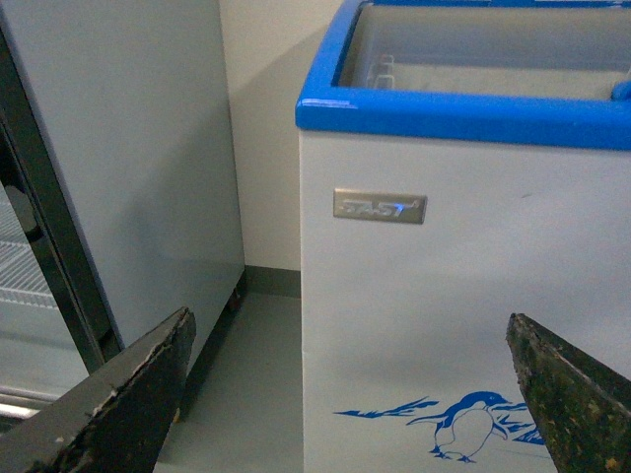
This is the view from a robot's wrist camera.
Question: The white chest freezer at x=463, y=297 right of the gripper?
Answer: Yes.

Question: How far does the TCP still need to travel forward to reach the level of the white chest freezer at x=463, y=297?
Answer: Around 7.9 inches to go.

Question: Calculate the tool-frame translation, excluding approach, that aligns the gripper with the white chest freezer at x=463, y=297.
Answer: It's 4.9 inches to the right and 5.8 inches down in the gripper's frame.

